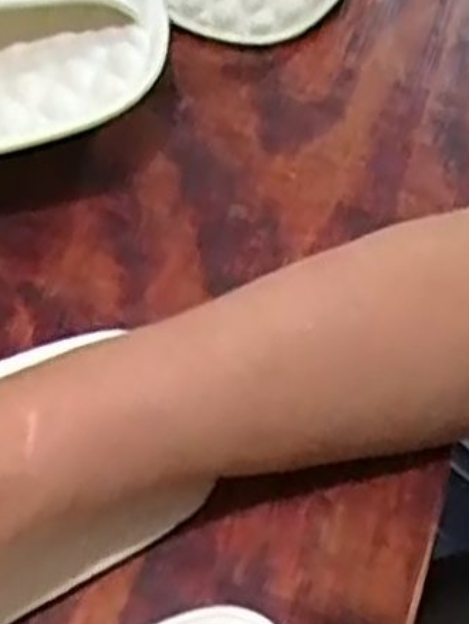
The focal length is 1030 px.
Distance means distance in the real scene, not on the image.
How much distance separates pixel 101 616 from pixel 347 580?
78 mm

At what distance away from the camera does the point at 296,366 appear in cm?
30.0

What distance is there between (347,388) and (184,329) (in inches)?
2.03

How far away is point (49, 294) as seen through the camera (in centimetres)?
37.9

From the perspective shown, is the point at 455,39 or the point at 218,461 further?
the point at 455,39

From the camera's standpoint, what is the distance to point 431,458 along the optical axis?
0.349 meters

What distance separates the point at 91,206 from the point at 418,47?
0.172 meters

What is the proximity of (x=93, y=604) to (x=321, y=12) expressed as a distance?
275 millimetres

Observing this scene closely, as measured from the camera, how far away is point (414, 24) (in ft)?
1.544

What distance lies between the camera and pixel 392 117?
0.433 metres

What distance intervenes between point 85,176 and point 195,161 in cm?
4.5

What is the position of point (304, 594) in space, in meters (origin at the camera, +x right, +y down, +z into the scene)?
(0.022, 0.089, 0.332)

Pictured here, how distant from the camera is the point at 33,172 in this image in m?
0.403

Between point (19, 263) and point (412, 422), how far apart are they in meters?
0.158

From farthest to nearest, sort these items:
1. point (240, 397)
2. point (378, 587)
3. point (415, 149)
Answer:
point (415, 149), point (378, 587), point (240, 397)

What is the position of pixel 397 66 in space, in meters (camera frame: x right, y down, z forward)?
(0.073, -0.110, 0.453)

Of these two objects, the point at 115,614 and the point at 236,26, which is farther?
the point at 236,26

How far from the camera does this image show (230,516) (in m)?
0.343

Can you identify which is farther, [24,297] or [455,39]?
[455,39]

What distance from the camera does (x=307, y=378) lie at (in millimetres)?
302

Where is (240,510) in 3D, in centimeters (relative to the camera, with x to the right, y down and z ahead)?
(0.2, 6.5, 34.4)

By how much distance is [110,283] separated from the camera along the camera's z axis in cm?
38.4

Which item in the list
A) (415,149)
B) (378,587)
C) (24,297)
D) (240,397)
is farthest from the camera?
(415,149)
